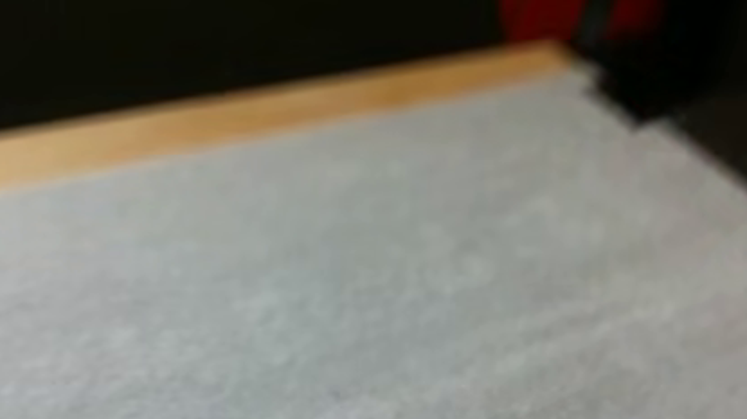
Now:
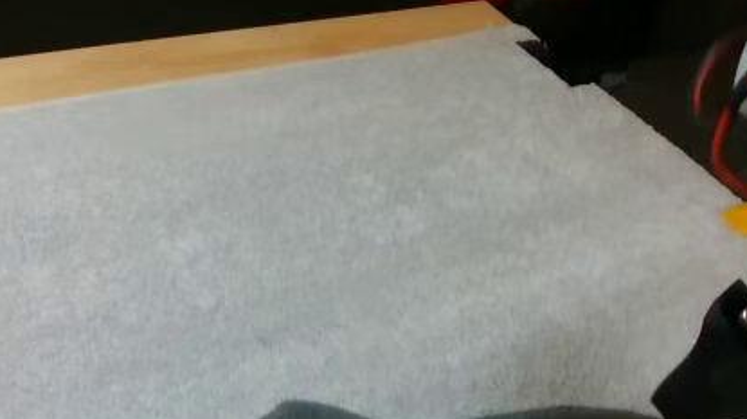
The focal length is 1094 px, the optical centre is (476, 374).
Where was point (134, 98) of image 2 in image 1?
[210, 158]
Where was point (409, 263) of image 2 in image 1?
[476, 313]
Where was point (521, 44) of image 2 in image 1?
[585, 87]
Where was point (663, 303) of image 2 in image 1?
[731, 346]
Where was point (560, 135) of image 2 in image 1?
[625, 178]
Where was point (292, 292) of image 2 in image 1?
[362, 346]
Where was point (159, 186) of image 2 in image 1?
[234, 244]
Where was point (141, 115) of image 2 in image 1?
[217, 175]
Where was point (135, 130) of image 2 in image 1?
[212, 190]
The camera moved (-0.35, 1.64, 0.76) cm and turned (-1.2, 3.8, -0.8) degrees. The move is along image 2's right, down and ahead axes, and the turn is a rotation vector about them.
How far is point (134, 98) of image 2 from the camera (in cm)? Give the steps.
Match in image 1: (210, 158)
Lens distortion: small
Corrected for the turn = (210, 158) rotated by (1.2, -3.8, 0.8) degrees = (134, 126)
Shift in y = 126 - 98 = 28 px
Pixels from centre = 126 - 374 = -248 px
Depth = (focal length × move down - pixels from centre × move ahead) / shift = (1094 × 1.64 - (-248) × 0.76) / 28 = (1794.16 - (-188.48)) / 28 = 1982.64 / 28 = 70.8 cm
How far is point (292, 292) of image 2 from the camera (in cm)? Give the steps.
Match in image 1: (362, 346)
Lens distortion: small
Corrected for the turn = (362, 346) rotated by (1.2, -3.8, 0.8) degrees = (288, 321)
Shift in y = 321 - 292 = 29 px
Pixels from centre = 321 - 374 = -53 px
Depth = (focal length × move down - pixels from centre × move ahead) / shift = (1094 × 1.64 - (-53) × 0.76) / 29 = (1794.16 - (-40.28)) / 29 = 1834.44 / 29 = 63.3 cm
